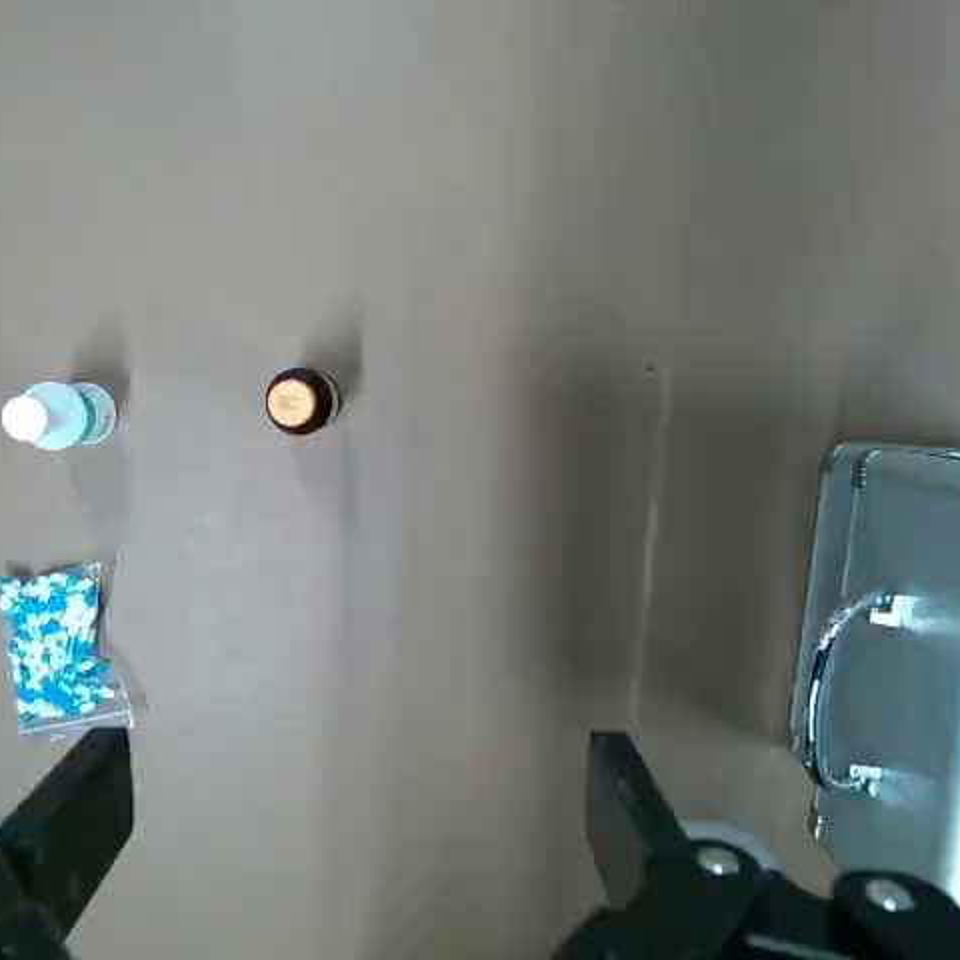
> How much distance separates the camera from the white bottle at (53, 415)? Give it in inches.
Depth: 19.7 in.
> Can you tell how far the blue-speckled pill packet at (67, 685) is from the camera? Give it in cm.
Close to 60.5 cm.
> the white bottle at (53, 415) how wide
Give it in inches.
Something like 1.7 in.
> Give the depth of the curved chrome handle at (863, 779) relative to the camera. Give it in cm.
Looks like 41.6 cm.
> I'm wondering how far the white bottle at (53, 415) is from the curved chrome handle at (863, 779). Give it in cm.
I'd say 52.4 cm.
